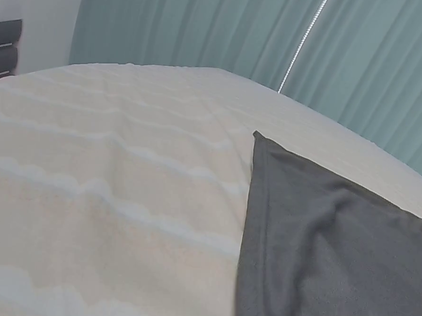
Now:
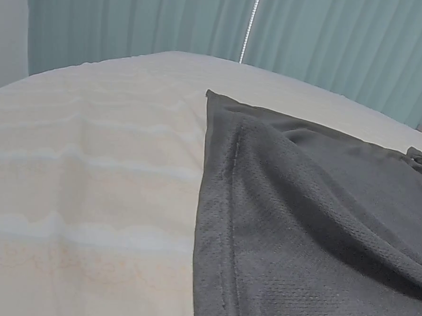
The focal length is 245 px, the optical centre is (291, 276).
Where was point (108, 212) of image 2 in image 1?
[137, 293]
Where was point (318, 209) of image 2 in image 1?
moved
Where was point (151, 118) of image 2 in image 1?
[192, 154]
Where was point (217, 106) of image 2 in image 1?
[263, 152]
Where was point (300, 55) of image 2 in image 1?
[339, 95]
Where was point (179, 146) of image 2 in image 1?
[221, 201]
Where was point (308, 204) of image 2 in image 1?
moved
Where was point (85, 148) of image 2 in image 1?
[116, 185]
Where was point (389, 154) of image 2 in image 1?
out of view
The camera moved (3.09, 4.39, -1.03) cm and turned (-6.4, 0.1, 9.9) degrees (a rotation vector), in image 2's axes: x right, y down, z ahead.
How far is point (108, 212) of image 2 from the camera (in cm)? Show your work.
Match in image 1: (137, 293)
Lens distortion: too large to triangulate
Estimated depth ~ 11.4 cm
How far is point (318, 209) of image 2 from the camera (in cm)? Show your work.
Match in image 1: it moved, so can't triangulate
Estimated depth ~ 13.9 cm
